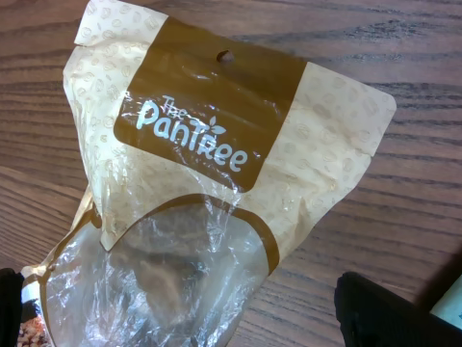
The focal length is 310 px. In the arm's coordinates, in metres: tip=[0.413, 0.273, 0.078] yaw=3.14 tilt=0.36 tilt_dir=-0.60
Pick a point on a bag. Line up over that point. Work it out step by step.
Bag: at (209, 165)
Where the gripper would land: (223, 218)
Error right in the picture ≈ -0.007 m
Error up in the picture ≈ 0.027 m
Picture right, in the arm's axes = (cos(yaw), sin(yaw)) = (cos(3.14), sin(3.14)) = (-1.000, 0.002)
Picture up, in the arm's axes = (-sin(yaw), cos(yaw)) = (-0.002, -1.000)
Move = error right * picture right + error up * picture up = -0.007 * (-1.000, 0.002) + 0.027 * (-0.002, -1.000) = (0.007, -0.027) m
Target = tip + move = (0.413, 0.273) + (0.007, -0.027) = (0.420, 0.246) m
Length of the move = sqrt(0.007^2 + (-0.027)^2) = 0.028 m
Lined up already (within 0.02 m)? 0.028 >= 0.02, so no
